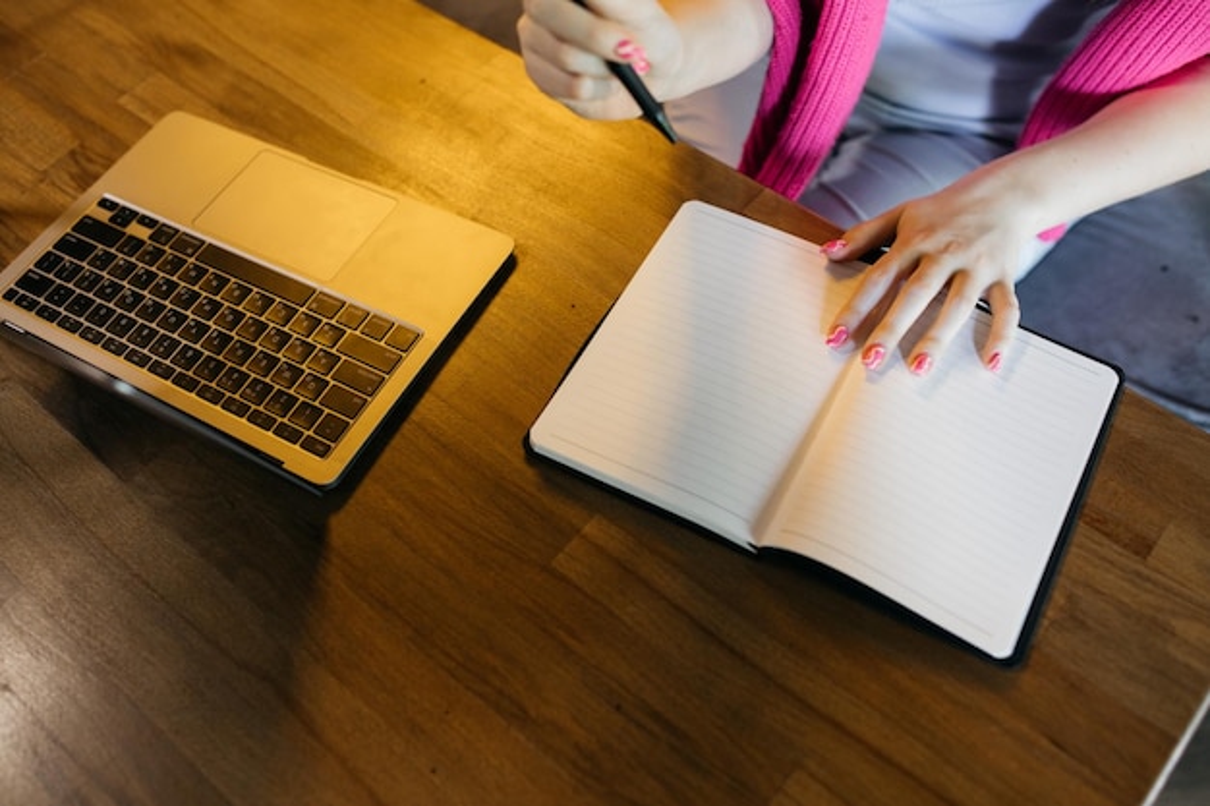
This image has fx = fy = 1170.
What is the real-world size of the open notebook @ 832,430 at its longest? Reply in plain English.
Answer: Roughly 33.0 centimeters.
